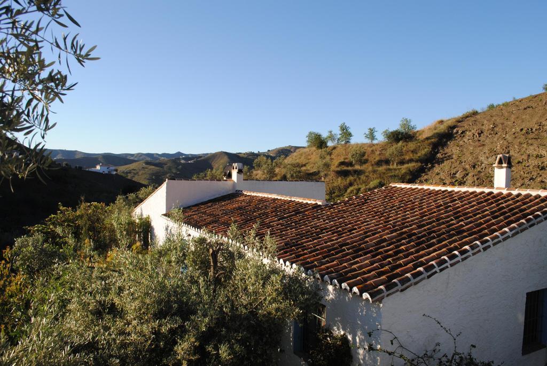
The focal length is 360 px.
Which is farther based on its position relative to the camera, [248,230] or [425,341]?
[248,230]

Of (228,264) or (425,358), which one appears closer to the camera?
(425,358)

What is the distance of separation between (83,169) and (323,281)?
5952 centimetres

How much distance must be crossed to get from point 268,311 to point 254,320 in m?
0.32

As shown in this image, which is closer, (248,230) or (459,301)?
(459,301)

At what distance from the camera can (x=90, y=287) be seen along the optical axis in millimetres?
5688

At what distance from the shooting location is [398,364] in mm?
5637

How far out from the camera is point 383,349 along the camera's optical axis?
5.43 m

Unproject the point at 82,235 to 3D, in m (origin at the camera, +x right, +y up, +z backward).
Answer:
(-8.10, -2.22, -15.36)

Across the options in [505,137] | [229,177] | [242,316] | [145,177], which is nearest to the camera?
[242,316]

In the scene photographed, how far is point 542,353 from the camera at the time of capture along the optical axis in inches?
305

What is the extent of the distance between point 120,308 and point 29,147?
10.5ft

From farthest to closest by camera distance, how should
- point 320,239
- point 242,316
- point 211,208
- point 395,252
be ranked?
point 211,208 → point 320,239 → point 395,252 → point 242,316

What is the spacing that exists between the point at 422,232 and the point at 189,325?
527cm

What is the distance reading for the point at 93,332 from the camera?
188 inches

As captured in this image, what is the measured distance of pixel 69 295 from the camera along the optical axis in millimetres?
5613

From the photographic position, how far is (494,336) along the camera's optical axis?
682 centimetres

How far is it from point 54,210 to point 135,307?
34666mm

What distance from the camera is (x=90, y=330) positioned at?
488cm

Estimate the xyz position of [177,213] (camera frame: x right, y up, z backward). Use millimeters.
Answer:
(-2586, -836, -9766)

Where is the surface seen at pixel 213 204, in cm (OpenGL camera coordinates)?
(-253, -90, -1524)

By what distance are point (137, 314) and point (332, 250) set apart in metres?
4.03

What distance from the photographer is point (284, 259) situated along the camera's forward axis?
7.03 m
